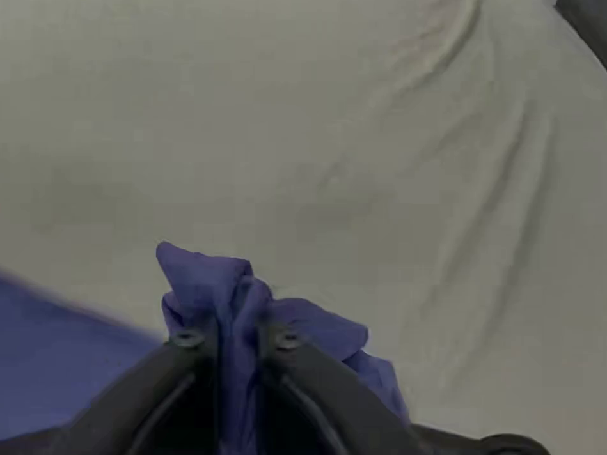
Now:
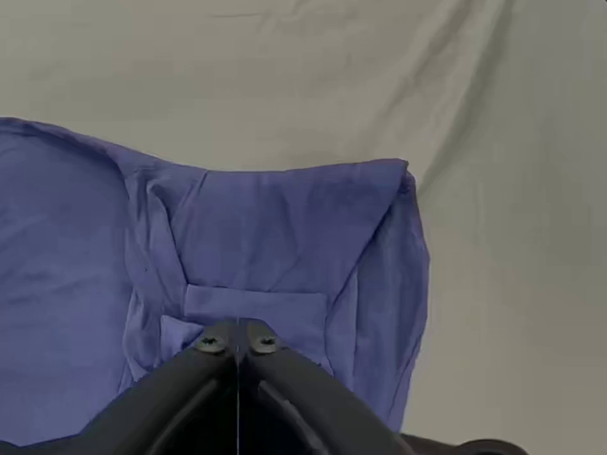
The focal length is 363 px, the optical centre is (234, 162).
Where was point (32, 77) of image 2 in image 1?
[42, 224]
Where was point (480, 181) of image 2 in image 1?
[478, 404]
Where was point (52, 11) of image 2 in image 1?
[66, 130]
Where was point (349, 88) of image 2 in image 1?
[372, 300]
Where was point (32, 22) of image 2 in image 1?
[44, 139]
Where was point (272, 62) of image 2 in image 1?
[297, 259]
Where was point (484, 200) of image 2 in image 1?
[477, 424]
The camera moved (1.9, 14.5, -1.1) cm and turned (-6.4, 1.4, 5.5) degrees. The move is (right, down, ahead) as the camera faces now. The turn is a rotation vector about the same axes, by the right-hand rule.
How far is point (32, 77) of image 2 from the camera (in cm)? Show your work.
Match in image 1: (42, 224)
Lens distortion: too large to triangulate
Depth by eye ≈ 36.8 cm
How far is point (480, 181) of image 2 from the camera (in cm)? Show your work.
Match in image 1: (478, 404)
Lens distortion: too large to triangulate
Depth by eye ≈ 25.4 cm
